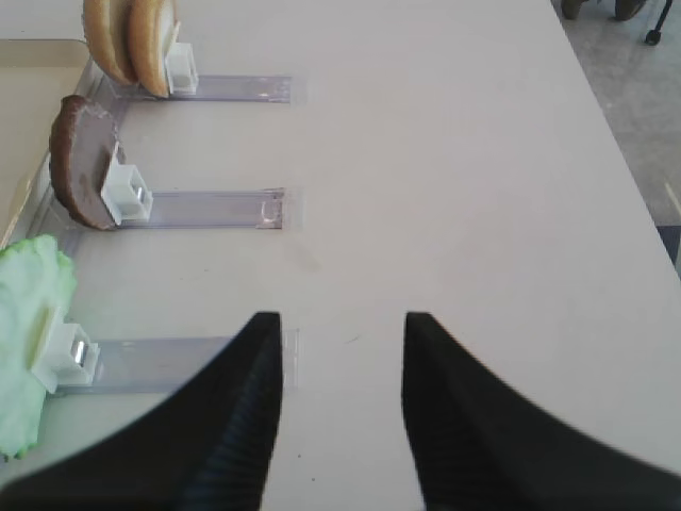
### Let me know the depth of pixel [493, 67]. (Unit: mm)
Around 496 mm.

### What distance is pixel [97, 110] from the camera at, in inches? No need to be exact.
Depth: 13 in.

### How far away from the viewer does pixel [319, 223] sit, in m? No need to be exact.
Roughly 0.37 m from the viewpoint.

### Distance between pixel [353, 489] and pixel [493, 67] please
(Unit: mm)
Around 395 mm, point to point.

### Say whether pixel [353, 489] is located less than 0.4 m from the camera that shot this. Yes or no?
Yes

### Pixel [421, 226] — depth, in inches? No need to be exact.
I'd estimate 15 in.

